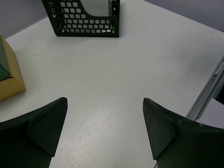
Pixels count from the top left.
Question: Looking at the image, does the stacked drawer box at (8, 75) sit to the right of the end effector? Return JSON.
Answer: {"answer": false}

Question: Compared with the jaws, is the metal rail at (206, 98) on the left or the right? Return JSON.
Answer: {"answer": "right"}

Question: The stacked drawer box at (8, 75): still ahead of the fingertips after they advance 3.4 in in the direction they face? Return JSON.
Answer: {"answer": true}

